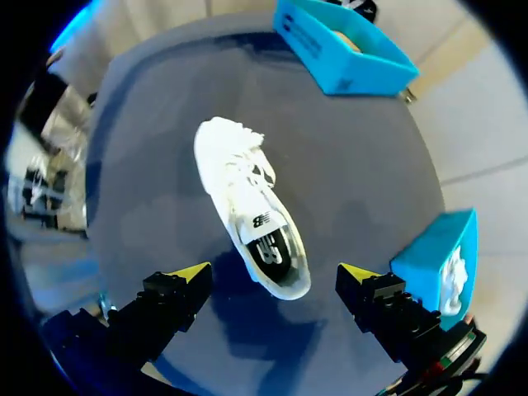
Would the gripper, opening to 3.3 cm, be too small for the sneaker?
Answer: Yes.
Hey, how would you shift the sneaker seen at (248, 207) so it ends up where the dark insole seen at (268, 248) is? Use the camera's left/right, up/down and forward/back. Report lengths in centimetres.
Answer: 1.9 cm right, 6.2 cm down, 5.8 cm forward.
